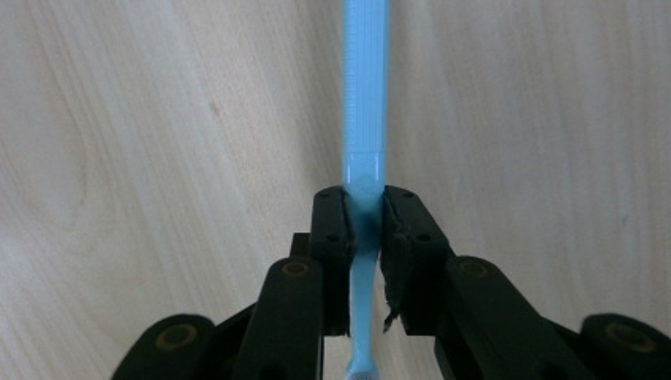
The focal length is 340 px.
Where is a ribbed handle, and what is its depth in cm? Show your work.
Pixel: (364, 87)
Edges: (344, 189), (383, 189)
Size in the image = 383 - 344 = 39 px
Physical size ≈ 1.1 cm
Depth = focal length · physical size / size in the image = 340 · 1.1 / 39 = 9.6 cm
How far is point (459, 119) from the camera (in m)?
0.125
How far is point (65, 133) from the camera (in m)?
0.128
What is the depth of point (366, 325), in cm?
10.6
